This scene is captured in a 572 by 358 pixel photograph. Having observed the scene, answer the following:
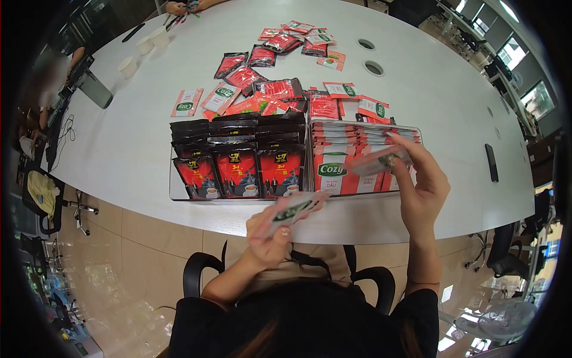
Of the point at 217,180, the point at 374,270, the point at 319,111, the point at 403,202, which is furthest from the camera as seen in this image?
the point at 374,270

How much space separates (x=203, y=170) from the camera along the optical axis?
241 millimetres

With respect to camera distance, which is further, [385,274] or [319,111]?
[385,274]

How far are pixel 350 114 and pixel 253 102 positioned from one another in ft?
0.637

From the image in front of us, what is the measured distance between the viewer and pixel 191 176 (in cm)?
24.8

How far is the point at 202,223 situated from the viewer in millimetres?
275

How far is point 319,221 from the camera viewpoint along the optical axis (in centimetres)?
29.0

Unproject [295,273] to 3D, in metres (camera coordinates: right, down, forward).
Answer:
(0.015, 0.230, 0.396)

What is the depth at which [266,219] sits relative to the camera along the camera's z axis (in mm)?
148

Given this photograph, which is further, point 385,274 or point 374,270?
point 374,270

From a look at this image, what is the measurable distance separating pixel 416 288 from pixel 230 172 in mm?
388

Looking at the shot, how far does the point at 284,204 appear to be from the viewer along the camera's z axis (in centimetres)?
14.1

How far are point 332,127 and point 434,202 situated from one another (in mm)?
170

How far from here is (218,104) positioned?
326 millimetres

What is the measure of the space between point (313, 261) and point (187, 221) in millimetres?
311

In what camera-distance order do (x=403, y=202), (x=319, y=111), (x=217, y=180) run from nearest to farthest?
(x=403, y=202) → (x=217, y=180) → (x=319, y=111)

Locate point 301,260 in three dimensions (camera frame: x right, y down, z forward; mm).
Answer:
(31, 213, 437)

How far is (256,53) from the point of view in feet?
1.223

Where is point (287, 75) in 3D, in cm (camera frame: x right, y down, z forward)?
(-0.4, -22.7, 36.0)

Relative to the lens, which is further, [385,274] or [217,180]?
[385,274]

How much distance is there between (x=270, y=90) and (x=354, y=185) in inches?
9.52

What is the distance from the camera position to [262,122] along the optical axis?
0.744ft

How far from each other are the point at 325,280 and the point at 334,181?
0.289 m
